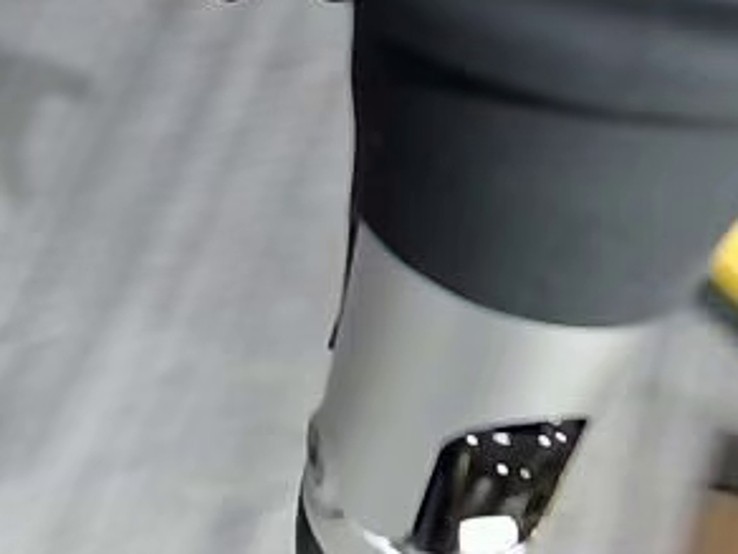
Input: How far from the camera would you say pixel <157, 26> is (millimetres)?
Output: 592 millimetres.
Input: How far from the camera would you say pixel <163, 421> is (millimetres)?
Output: 604 millimetres.
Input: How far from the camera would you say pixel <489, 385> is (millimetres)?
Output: 75 millimetres.
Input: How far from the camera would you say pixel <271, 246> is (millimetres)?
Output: 666 millimetres.
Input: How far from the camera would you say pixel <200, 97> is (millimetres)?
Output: 612 millimetres.
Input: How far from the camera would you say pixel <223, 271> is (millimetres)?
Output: 633 millimetres.
